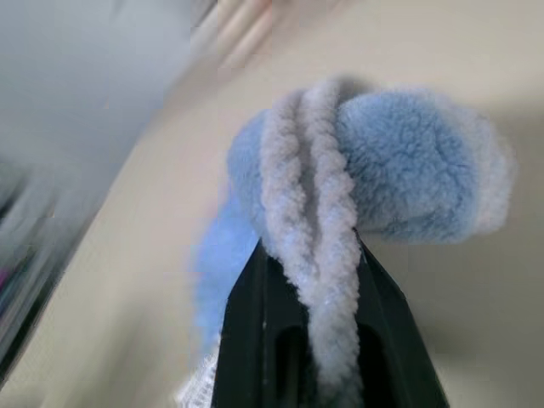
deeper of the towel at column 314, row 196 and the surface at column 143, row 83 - The surface at column 143, row 83
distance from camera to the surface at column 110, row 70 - 0.88m
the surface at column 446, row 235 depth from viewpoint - 0.08m
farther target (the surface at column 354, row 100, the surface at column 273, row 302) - The surface at column 354, row 100
